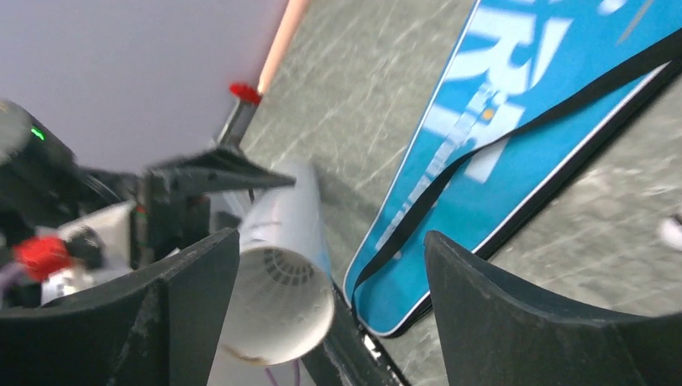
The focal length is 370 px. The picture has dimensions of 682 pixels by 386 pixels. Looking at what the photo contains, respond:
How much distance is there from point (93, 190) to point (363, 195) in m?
0.31

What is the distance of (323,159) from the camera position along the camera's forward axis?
560mm

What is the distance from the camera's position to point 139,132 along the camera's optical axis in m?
0.65

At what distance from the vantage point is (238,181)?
297mm

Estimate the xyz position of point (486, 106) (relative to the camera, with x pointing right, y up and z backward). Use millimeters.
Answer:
(155, 91, -384)

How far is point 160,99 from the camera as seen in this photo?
639 mm

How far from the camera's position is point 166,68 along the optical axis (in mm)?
614

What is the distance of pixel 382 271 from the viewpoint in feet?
1.45

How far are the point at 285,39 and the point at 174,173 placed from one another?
1.587 feet

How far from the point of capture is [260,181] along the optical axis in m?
0.31

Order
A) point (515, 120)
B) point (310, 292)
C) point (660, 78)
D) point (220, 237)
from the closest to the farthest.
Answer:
point (220, 237), point (310, 292), point (660, 78), point (515, 120)

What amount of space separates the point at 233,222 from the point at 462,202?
293 mm

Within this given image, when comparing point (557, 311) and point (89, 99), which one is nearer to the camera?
point (557, 311)

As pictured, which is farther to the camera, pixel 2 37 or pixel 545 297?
pixel 2 37

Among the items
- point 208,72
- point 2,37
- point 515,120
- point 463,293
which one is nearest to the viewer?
point 463,293

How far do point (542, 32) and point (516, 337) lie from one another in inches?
14.99

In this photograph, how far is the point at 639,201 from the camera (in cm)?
29.8

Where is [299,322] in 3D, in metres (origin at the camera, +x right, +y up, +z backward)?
(-0.022, -0.070, -0.197)

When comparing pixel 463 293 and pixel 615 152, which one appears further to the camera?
pixel 615 152

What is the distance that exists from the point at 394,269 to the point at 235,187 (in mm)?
223

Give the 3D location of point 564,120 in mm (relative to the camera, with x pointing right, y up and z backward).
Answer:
(207, 67, -332)

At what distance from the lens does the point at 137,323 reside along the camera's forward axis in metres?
0.08

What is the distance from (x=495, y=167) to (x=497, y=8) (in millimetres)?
174
